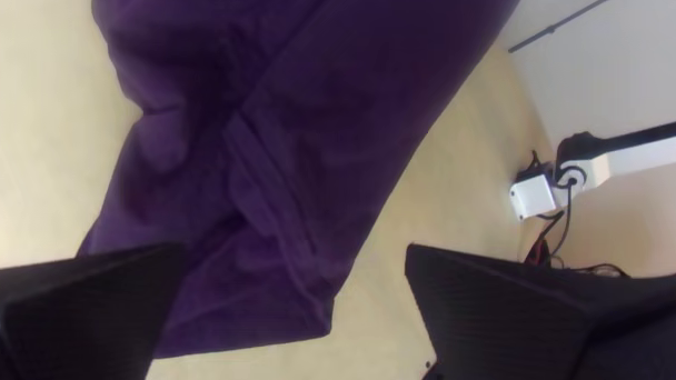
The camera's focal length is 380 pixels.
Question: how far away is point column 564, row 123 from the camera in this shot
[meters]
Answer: I'd say 1.309 m.

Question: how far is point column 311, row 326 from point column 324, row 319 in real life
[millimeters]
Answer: 11 mm or so.

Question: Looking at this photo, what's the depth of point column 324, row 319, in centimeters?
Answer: Estimated at 27.6 cm.

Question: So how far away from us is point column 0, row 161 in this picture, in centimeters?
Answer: Looks like 16.1 cm.

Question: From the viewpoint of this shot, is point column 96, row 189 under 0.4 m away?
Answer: Yes

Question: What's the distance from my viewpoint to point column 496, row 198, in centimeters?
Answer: 50.6 cm from the camera.

